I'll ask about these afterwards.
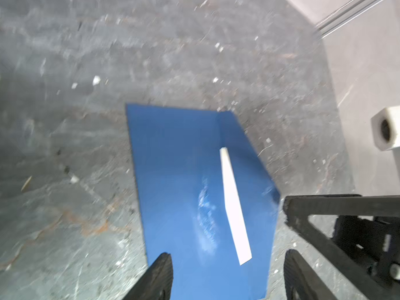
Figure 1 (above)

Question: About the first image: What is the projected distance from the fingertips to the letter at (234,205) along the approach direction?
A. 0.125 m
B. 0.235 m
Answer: A. 0.125 m

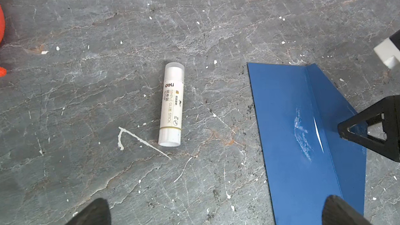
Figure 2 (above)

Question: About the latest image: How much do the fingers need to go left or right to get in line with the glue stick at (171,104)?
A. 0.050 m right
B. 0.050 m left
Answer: B. 0.050 m left

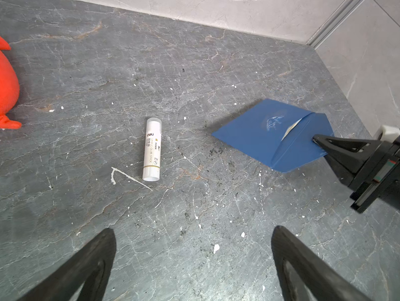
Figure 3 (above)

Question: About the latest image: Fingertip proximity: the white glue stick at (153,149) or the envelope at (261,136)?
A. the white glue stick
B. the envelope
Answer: A. the white glue stick

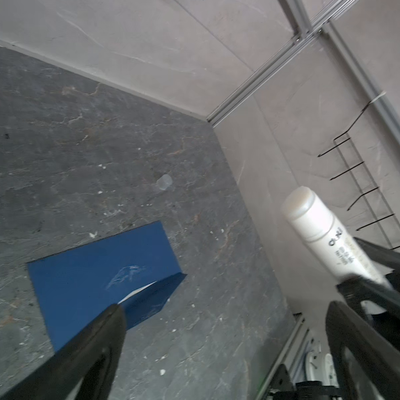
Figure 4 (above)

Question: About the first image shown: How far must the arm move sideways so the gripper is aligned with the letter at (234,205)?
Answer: 0.009 m right.

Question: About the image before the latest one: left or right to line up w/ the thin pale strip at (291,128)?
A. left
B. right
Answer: B. right

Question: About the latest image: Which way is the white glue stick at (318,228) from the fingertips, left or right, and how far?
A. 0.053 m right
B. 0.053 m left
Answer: A. 0.053 m right

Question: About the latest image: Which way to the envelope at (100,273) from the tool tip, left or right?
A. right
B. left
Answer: B. left

